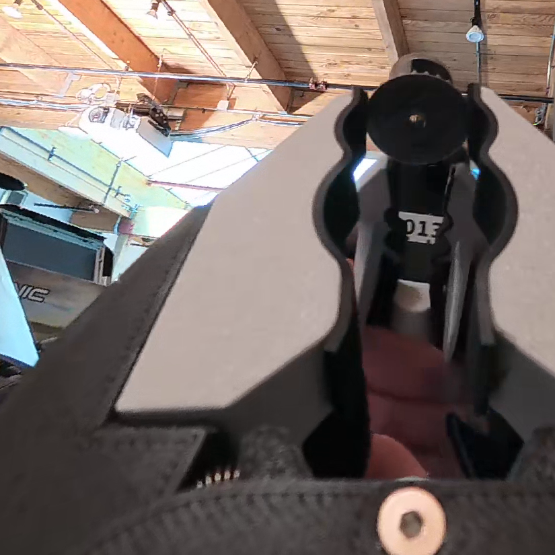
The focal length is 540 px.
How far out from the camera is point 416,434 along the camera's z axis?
0.227 m

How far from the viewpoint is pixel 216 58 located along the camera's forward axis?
4870 millimetres

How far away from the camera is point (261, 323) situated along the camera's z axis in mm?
79

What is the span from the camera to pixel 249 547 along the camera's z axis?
5.7 centimetres

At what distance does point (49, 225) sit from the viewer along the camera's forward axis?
1041 mm

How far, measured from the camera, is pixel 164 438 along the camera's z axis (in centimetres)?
7.1

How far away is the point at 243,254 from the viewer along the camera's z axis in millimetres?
89

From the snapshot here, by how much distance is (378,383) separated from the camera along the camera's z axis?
233 mm

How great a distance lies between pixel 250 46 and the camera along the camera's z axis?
423.5 centimetres

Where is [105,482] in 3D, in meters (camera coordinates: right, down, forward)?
(-0.016, 0.019, 0.068)
